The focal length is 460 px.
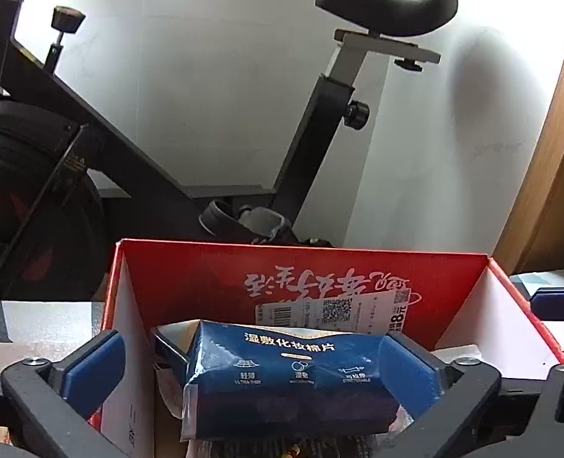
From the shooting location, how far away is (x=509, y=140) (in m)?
0.692

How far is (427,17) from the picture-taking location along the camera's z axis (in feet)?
2.135

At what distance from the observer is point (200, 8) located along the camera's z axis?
2.948ft

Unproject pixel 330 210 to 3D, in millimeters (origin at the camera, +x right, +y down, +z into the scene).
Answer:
(137, -50, 1284)

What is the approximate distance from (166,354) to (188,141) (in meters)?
0.827

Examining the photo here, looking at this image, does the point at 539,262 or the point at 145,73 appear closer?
the point at 539,262

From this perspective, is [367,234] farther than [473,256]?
Yes

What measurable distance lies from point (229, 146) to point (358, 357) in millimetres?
882

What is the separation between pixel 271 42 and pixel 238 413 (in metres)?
0.904

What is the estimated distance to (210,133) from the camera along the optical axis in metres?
1.059

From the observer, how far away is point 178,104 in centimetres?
100.3

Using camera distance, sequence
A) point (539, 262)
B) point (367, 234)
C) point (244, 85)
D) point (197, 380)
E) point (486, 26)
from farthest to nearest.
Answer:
point (367, 234)
point (244, 85)
point (486, 26)
point (539, 262)
point (197, 380)

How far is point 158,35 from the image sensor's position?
90.8cm

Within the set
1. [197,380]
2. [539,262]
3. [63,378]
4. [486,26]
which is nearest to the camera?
[63,378]

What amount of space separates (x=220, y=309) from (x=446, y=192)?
0.665 m

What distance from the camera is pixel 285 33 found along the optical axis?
971 millimetres

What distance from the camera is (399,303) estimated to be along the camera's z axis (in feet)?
1.228

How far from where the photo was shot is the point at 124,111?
0.984 m

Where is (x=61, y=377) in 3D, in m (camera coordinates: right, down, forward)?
(-0.052, 0.035, 0.096)

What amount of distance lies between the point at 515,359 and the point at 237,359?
0.223 meters

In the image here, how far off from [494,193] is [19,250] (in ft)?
2.795

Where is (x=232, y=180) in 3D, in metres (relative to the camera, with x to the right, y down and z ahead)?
(-0.123, -0.120, 1.137)

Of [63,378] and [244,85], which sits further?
[244,85]
